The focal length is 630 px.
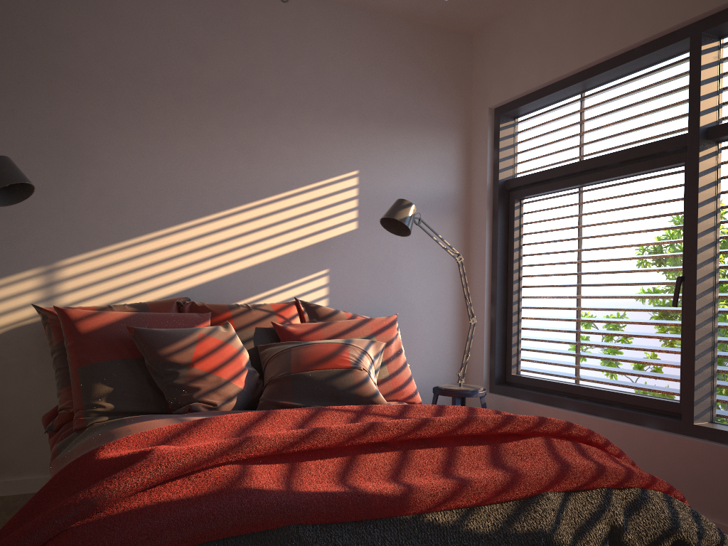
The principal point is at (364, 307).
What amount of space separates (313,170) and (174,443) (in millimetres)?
2378

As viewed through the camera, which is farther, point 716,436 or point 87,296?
point 87,296

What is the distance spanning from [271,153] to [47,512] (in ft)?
8.88

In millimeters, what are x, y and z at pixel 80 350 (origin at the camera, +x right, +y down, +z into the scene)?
(-1246, 190, 2770)

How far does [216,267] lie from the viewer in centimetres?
367

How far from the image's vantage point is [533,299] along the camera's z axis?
4.10 metres

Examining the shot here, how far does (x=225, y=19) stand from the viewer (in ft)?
12.0

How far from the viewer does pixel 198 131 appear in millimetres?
3612

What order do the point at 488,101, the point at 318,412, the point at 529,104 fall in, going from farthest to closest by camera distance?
the point at 488,101 > the point at 529,104 > the point at 318,412

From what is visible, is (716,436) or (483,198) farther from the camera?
(483,198)

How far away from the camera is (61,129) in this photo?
3.30 meters

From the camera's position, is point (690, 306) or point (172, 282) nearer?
point (690, 306)

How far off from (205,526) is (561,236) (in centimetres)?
305

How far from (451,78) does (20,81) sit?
2661mm

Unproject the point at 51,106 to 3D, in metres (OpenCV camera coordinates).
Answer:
(-1.63, -1.05, 3.28)

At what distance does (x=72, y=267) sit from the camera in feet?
10.9

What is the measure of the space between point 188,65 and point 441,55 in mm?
1735

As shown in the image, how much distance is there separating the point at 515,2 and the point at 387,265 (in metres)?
1.83

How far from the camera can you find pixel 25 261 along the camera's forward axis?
324cm

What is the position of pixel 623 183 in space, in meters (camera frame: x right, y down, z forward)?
(1.43, -0.68, 3.46)

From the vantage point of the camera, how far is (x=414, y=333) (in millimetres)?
4263

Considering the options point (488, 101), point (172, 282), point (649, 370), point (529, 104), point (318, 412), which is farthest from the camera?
point (488, 101)

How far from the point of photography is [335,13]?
3.97 meters
